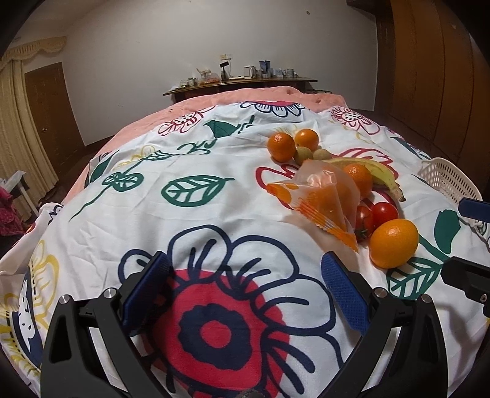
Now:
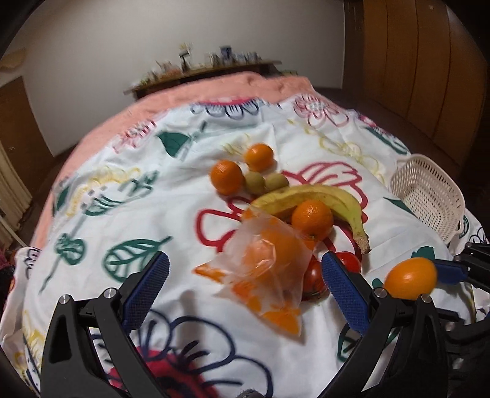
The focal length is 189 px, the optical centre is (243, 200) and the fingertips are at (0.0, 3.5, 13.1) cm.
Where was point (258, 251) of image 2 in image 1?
[322, 177]
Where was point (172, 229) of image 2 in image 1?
[234, 174]
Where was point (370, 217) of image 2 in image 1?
[402, 185]
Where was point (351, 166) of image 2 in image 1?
[383, 153]
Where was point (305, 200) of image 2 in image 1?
[350, 164]
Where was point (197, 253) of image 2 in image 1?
[259, 193]
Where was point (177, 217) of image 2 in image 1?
[238, 167]
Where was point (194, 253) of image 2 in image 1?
[256, 193]
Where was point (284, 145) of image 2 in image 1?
[326, 136]
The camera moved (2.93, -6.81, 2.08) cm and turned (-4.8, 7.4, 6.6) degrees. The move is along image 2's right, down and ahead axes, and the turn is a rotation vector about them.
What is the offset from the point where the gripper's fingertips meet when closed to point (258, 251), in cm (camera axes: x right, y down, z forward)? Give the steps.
Same point in image 1: (322, 177)
Lens distortion: small
Without the rotation = (322, 177) rotated by (4.8, -7.4, -6.6) degrees = (292, 155)
Parallax in y = 155 − 251 = -96 px
Pixels from centre = 155 − 200 = -45 px
Depth = (focal length × move down − pixels from centre × move ahead) / parallax = (189 × (-6.81) − (-45) × 2.08) / (-96) = (-1287.09 − (-93.6)) / (-96) = -1193.49 / (-96) = 12.4 cm
Right of the camera ≈ 1.1 cm
Down from the camera ≈ 3.5 cm
Offset = (right, down, depth) − fingertips = (1.1, 3.5, 12.4) − (0.0, 3.5, 13.1) = (1.1, 0.0, -0.7) cm
Between the fingers? yes
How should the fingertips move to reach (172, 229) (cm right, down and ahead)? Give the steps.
Same point in image 1: (234, 174)
Lens distortion: small
Without the rotation = (234, 174) rotated by (4.8, -7.4, -6.6) degrees = (205, 160)
Parallax in y = 160 − 229 = -69 px
Pixels from centre = 160 − 200 = -40 px
Depth = (focal length × move down − pixels from centre × move ahead) / parallax = (189 × (-6.81) − (-40) × 2.08) / (-69) = (-1287.09 − (-83.2)) / (-69) = -1203.89 / (-69) = 17.4 cm
Right of the camera ≈ -7.0 cm
Down from the camera ≈ 2.8 cm
Offset = (right, down, depth) − fingertips = (-7.0, 2.8, 17.4) − (0.0, 3.5, 13.1) = (-7.0, -0.7, 4.3) cm
Between the fingers? no
